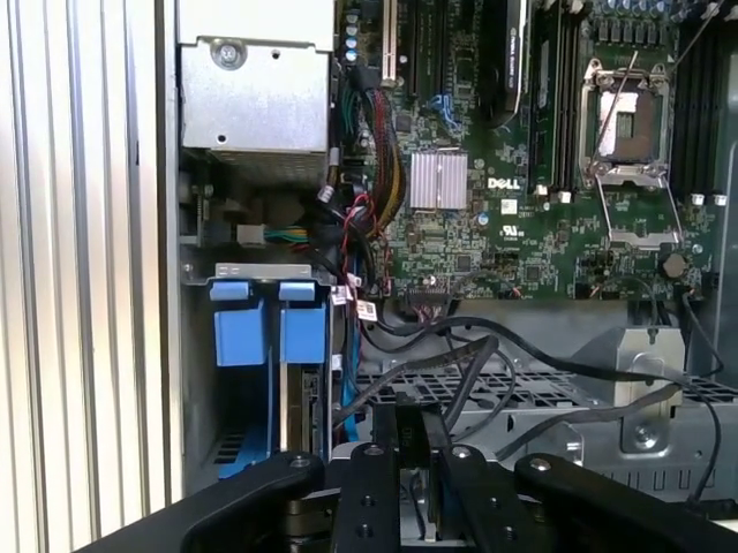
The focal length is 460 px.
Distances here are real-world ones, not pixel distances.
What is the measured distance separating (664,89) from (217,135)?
365 millimetres

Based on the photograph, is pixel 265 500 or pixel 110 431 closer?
pixel 265 500

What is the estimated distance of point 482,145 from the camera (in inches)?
13.96

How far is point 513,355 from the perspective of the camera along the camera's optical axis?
38.3cm

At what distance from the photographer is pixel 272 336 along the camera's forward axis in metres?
0.229

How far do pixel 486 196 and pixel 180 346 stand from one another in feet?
0.836

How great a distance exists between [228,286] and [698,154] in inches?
15.24

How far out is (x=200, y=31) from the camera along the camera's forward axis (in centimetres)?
18.8

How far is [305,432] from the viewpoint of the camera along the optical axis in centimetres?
22.5

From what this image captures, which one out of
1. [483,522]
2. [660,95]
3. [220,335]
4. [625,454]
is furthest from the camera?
[660,95]

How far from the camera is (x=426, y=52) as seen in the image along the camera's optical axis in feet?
1.123

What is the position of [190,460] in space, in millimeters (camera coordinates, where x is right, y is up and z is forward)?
(-86, -86, 220)

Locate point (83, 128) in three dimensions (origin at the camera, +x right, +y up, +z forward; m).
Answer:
(-0.212, 0.115, 0.336)

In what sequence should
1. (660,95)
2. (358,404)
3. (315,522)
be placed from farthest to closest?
(660,95), (358,404), (315,522)

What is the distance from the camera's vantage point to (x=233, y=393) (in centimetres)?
32.9

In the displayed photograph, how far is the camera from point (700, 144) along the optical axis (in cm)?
37.0

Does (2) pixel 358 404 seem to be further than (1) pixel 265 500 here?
Yes

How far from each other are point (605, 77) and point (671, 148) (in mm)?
83

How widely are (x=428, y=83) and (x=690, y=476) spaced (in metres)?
0.336

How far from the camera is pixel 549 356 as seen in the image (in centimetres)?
35.7

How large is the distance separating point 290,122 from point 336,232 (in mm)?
103

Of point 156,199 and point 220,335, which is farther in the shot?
point 156,199

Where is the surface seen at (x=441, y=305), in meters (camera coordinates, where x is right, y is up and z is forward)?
(0.057, -0.018, 0.358)
